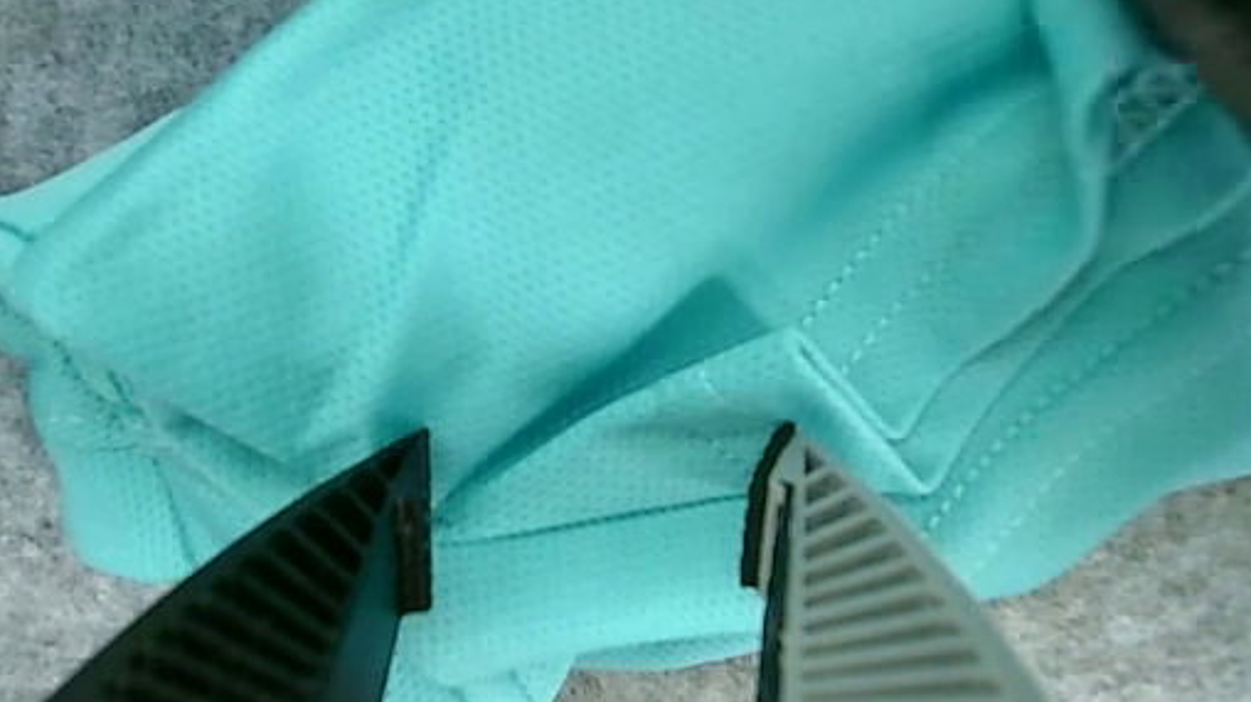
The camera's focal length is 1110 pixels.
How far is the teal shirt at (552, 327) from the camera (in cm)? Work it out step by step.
True size ≈ 14.2 cm
Edge pixels: (78, 547), (1153, 49)
Apparent size = √((1153 − 78)² + (547 − 49)²) = 1185 px
Depth = focal length × true size ÷ apparent size = 1110 × 14.2 ÷ 1185 = 13.3 cm
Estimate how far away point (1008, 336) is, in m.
0.134
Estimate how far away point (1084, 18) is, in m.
0.118
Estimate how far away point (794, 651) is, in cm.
9.1
